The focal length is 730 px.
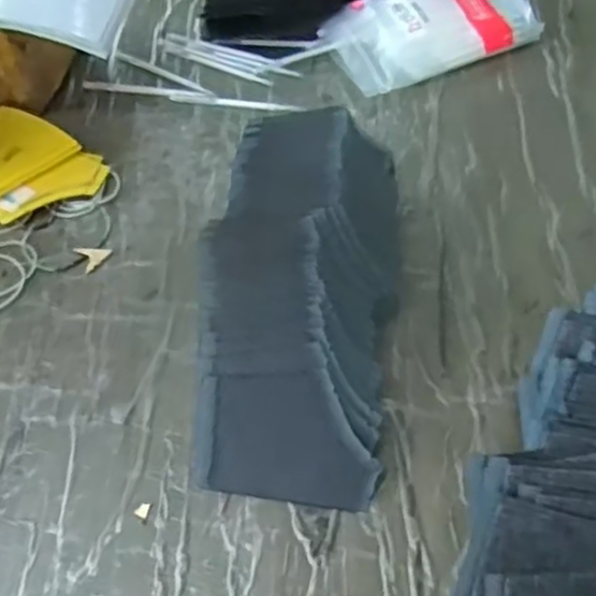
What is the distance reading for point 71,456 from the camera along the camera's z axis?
443 millimetres

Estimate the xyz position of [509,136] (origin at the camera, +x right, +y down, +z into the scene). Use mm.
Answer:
(163, -124, 554)

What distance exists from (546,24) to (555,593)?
0.463 metres

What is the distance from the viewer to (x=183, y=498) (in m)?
0.422

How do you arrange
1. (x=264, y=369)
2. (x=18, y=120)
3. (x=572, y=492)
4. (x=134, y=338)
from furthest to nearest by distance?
(x=18, y=120), (x=134, y=338), (x=264, y=369), (x=572, y=492)

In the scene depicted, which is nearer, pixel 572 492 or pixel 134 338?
pixel 572 492

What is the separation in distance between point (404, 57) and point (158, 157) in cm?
21.4

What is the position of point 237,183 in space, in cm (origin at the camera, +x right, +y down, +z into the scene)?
(-4.0, -7.7, 49.0)

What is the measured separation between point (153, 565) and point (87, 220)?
260 millimetres

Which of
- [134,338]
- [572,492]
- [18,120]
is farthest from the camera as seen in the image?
[18,120]

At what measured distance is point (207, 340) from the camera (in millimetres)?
446

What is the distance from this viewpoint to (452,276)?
1.602 feet

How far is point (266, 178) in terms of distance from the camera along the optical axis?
481 mm

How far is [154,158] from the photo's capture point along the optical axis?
575 mm

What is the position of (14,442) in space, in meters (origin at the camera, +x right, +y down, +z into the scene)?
(-0.171, 0.088, 0.450)

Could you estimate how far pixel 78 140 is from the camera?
22.68 inches

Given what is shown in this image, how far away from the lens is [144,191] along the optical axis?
558mm

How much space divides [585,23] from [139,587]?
1.831ft

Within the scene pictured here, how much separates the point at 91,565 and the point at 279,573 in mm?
103

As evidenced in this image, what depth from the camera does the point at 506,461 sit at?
1.297 feet

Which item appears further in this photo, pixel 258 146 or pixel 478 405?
pixel 258 146

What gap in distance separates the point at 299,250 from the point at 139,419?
0.467 ft

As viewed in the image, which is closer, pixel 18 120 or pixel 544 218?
pixel 544 218
